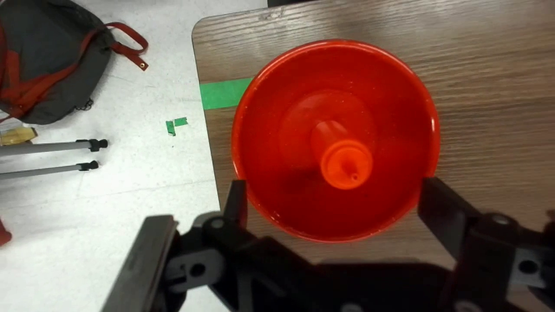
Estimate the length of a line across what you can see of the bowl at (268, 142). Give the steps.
Real size ≈ 15.7 cm
Edge pixels: (283, 229), (386, 52)
Apparent size = √((386 - 283)² + (229 - 52)²) = 205 px
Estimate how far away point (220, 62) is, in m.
0.296
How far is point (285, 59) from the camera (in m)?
0.242
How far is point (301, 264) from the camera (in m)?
0.087
